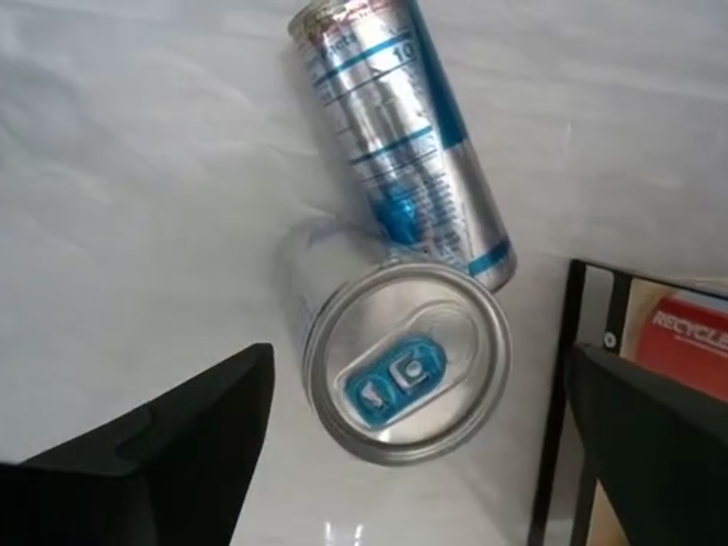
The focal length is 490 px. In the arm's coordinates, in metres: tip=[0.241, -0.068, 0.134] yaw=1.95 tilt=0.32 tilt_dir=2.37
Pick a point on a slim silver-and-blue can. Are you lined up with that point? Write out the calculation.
Slim silver-and-blue can: at (404, 361)
Spot straight below the gripper: (395, 342)
Offset right in the picture ≈ 0.002 m
Offset up in the picture ≈ -0.005 m
Picture right, in the arm's axes = (cos(yaw), sin(yaw)) = (cos(1.95), sin(1.95)) = (-0.370, 0.929)
Picture up, in the arm's axes = (-sin(yaw), cos(yaw)) = (-0.929, -0.370)
Move = offset right · picture right + offset up · picture up = 0.002 · (-0.370, 0.929) + (-0.005) · (-0.929, -0.370) = (0.004, 0.004) m
Target = tip + move = (0.241, -0.068) + (0.004, 0.004) = (0.245, -0.064) m
Length of the move = √(0.004² + 0.004²) = 0.006 m
Lined up (within 0.02 m)? 0.006 < 0.02, so yes
